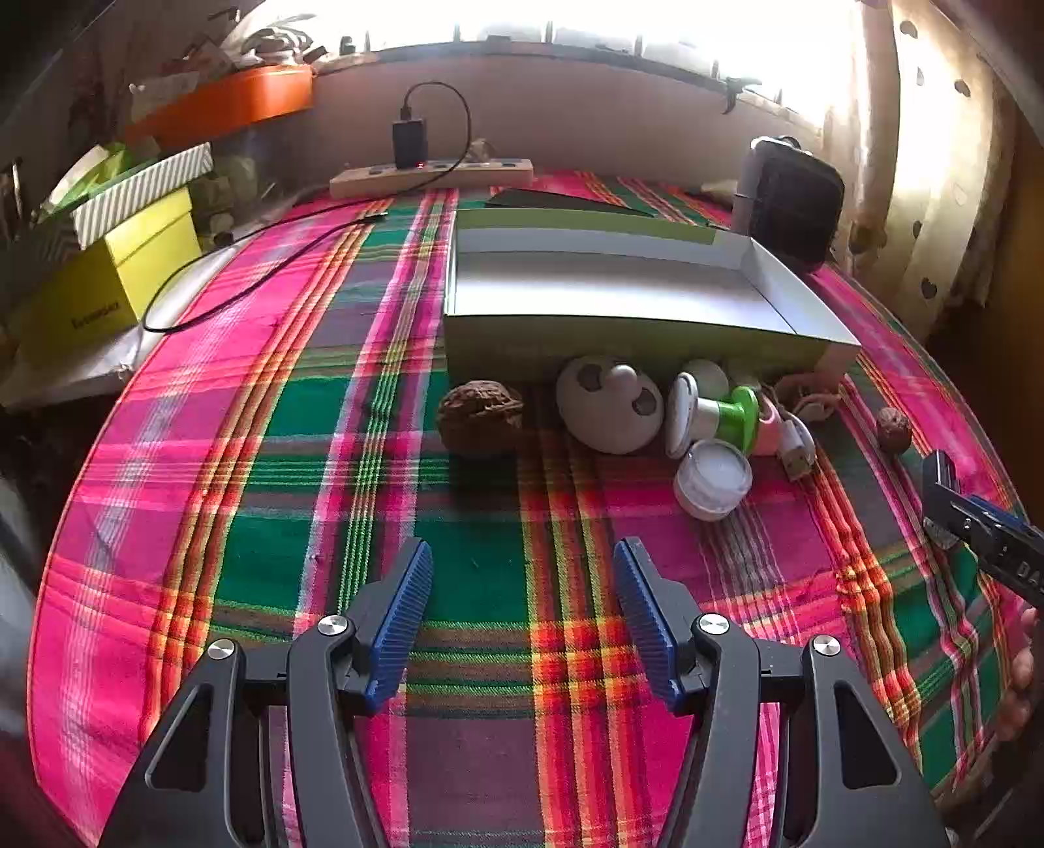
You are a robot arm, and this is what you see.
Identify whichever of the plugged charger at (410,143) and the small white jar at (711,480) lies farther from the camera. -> The plugged charger
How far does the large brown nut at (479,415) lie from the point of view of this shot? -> 13.5 centimeters
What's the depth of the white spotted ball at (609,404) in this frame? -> 15.0 centimeters
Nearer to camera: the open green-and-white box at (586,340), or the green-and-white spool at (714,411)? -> The green-and-white spool
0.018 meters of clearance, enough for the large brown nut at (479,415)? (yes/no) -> No
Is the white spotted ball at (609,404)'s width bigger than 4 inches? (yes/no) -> No
